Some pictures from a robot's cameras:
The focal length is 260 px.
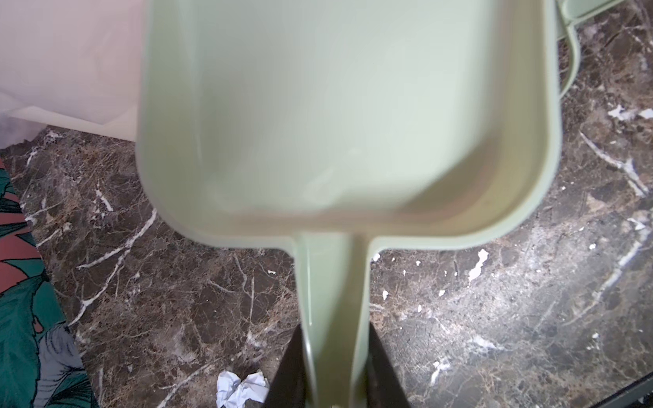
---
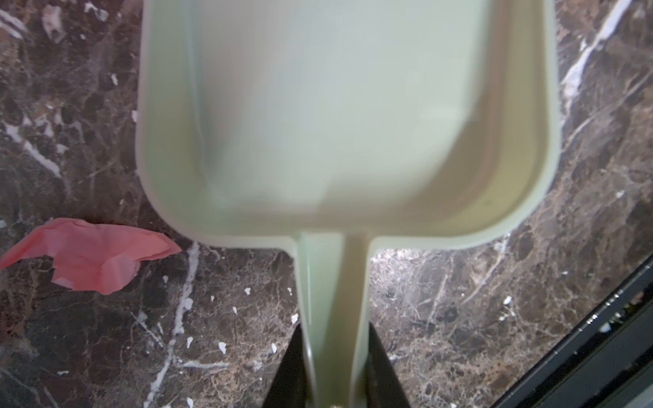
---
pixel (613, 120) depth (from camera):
12.4 cm
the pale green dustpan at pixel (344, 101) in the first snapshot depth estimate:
8.8 cm
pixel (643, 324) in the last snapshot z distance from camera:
15.1 cm
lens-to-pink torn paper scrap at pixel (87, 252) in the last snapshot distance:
16.6 cm
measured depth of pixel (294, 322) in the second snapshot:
17.5 cm
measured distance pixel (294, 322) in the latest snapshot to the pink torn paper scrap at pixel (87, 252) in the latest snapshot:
13.1 cm
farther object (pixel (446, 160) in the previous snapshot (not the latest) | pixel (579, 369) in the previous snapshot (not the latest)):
pixel (579, 369) in the previous snapshot (not the latest)
